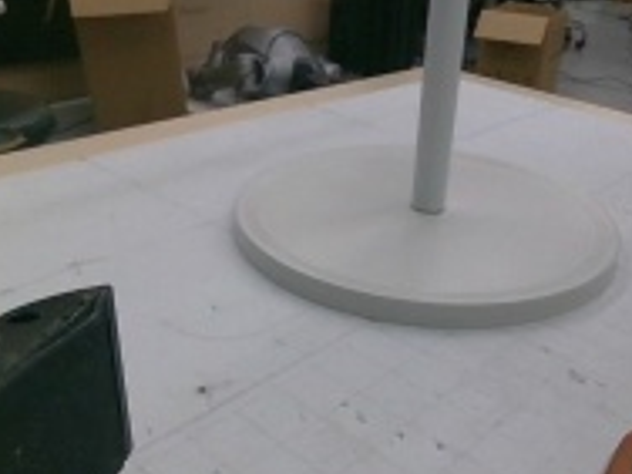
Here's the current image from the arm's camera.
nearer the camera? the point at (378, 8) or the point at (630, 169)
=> The point at (630, 169).
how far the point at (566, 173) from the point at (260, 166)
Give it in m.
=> 0.211 metres.
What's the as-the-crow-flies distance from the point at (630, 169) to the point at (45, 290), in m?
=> 0.392 metres.
